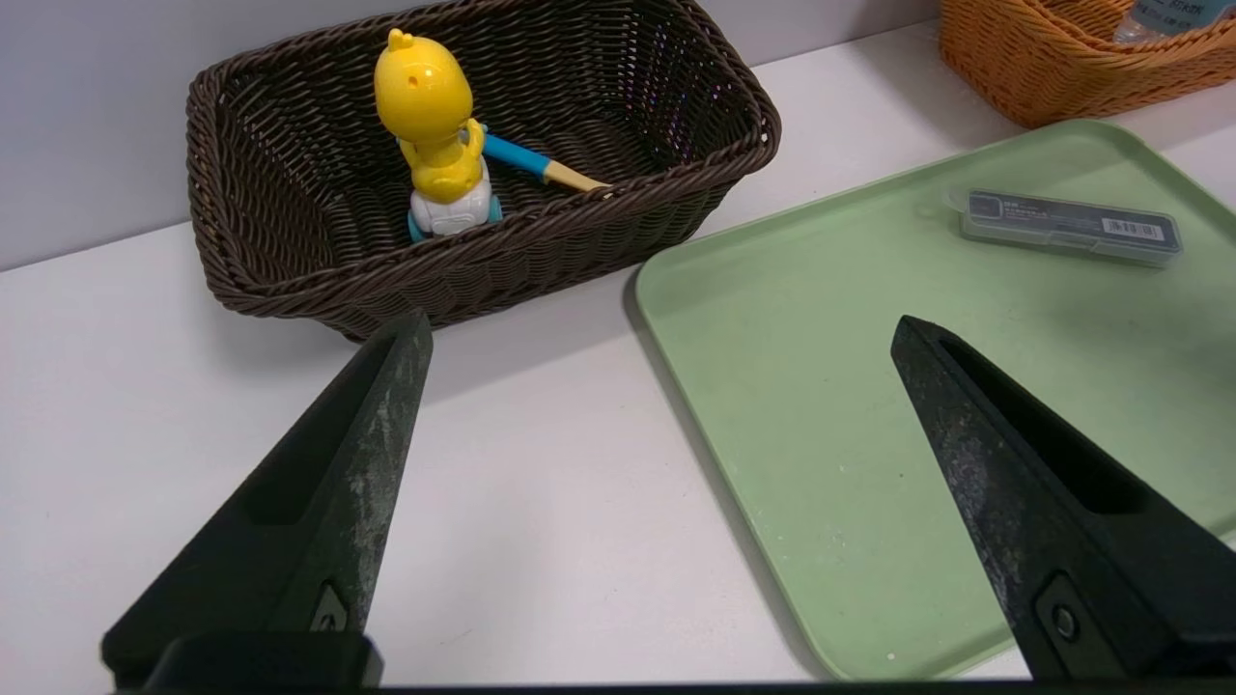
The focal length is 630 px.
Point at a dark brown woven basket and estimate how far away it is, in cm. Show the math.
Pixel: (483, 280)
Edge pixels: (191, 217), (768, 96)
Size in pixels = √((768 - 191)² + (217 - 96)²) = 590 px
Physical size ≈ 30.4 cm
Distance from the camera = focal length × physical size / size in pixels = 630 × 30.4 / 590 = 32.5 cm
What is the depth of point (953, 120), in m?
0.47
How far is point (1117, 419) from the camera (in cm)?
33.3
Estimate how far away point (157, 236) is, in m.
0.44
